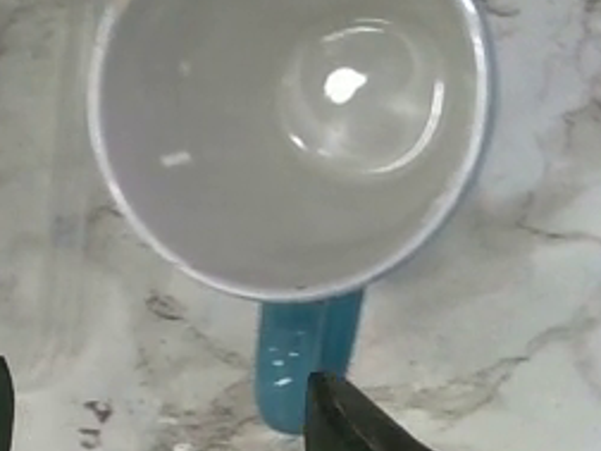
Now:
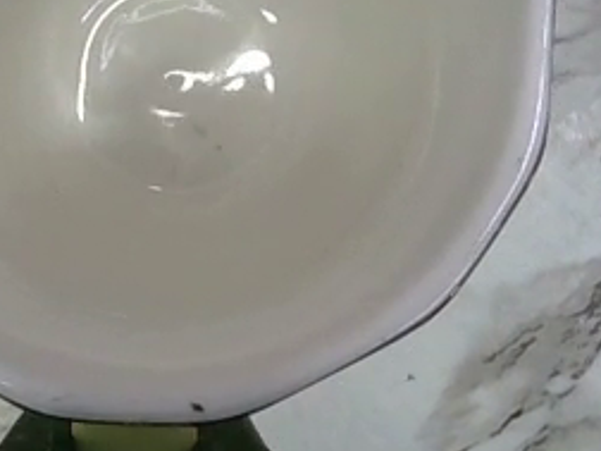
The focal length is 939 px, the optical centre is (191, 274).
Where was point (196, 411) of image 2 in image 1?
moved
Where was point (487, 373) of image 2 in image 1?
out of view
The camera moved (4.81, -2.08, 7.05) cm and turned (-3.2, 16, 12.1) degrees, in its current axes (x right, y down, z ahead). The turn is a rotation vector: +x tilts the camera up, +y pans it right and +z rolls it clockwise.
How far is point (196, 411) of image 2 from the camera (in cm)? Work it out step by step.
Match in image 1: it moved, so can't triangulate
Depth ≈ 10.1 cm
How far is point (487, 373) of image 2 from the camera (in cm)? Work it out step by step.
Match in image 1: out of view, so can't triangulate
Depth ≈ 22.0 cm
